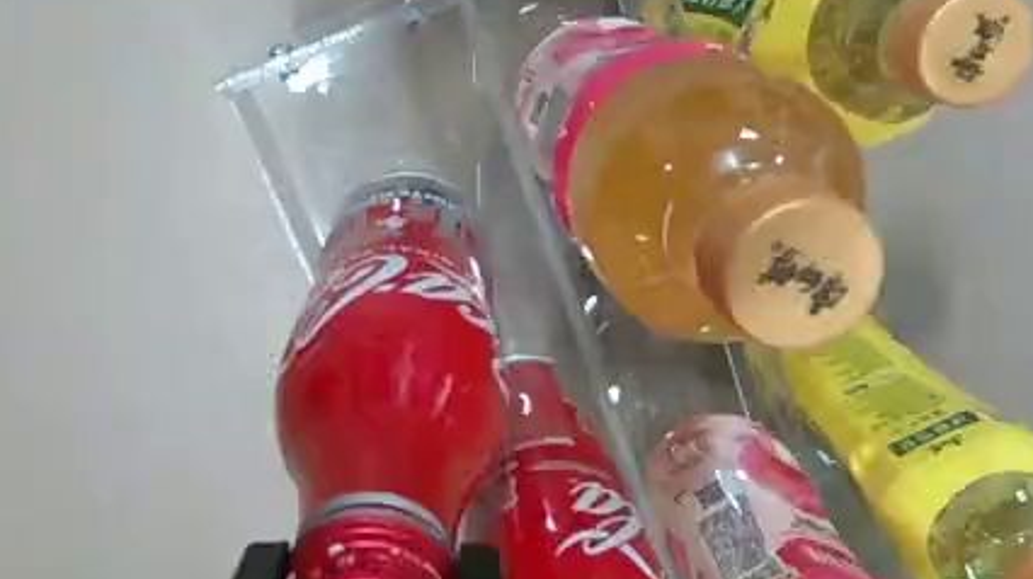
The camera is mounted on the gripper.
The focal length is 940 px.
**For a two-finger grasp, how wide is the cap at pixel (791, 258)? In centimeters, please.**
Best guess: 3.3 cm.

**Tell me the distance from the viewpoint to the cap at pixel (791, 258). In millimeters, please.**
Roughly 165 mm.

